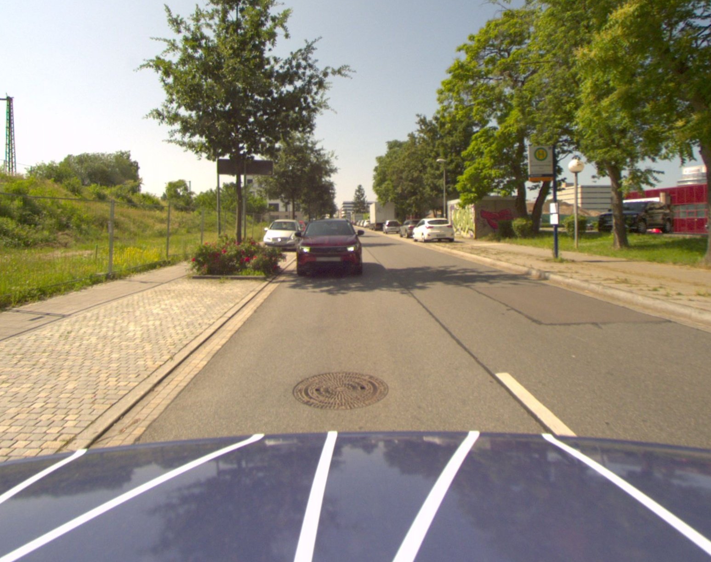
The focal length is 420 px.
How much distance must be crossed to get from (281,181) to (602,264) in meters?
17.1

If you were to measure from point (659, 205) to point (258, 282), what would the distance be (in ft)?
199

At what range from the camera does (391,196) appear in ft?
164

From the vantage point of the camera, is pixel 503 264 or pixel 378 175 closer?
pixel 503 264

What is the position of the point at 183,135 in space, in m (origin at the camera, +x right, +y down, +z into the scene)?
(-4.33, -3.62, 9.86)

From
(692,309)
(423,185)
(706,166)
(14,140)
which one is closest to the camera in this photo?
(692,309)

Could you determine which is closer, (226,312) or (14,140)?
(226,312)

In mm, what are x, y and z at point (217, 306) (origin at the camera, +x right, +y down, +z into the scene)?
(-2681, 471, 8036)

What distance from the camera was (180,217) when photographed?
1706 inches

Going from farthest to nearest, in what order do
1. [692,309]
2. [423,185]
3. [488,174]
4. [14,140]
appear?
[14,140], [423,185], [488,174], [692,309]

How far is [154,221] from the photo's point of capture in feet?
123

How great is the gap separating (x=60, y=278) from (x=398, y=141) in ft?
156

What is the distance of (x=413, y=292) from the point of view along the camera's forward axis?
9.45m

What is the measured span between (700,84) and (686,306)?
5576 millimetres

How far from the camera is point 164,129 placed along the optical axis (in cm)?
1054

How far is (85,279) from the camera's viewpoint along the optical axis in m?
9.71

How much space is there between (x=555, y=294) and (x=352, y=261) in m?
4.95

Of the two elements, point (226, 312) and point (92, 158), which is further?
point (92, 158)

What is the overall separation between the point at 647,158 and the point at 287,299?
11.3 meters

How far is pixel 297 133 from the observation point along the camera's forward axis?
12.0m

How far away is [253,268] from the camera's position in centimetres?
1116

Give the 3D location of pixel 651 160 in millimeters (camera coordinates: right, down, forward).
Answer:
(8662, -3605, 12450)

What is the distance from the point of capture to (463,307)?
7781 mm
